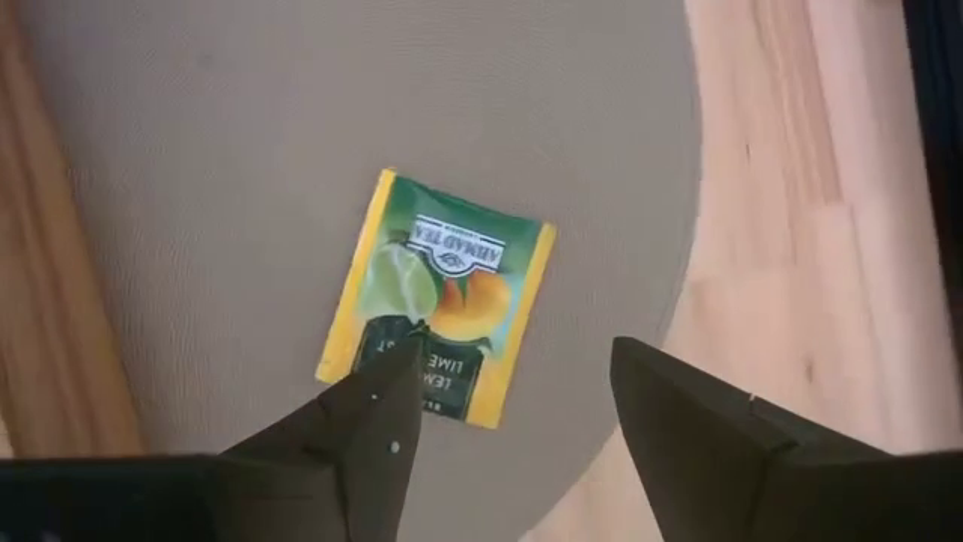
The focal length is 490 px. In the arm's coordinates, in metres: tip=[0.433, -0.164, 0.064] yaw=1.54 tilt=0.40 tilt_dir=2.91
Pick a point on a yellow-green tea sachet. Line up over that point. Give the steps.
Yellow-green tea sachet: at (449, 261)
Spot straight below the gripper: (491, 330)
Offset right in the picture ≈ -0.016 m
Offset up in the picture ≈ 0.026 m
Picture right, in the arm's axes = (cos(yaw), sin(yaw)) = (cos(1.54), sin(1.54)) = (0.031, 1.000)
Picture up, in the arm's axes = (-sin(yaw), cos(yaw)) = (-1.000, 0.031)
Move = offset right × picture right + offset up × picture up = -0.016 × (0.031, 1.000) + 0.026 × (-1.000, 0.031) = (-0.026, -0.015) m
New position = tip + move = (0.433, -0.164) + (-0.026, -0.015) = (0.407, -0.179) m
Distance to move = √((-0.026)² + (-0.015)²) = 0.030 m
Lined up to begin with (within 0.02 m)? 0.030 ≥ 0.02, so no
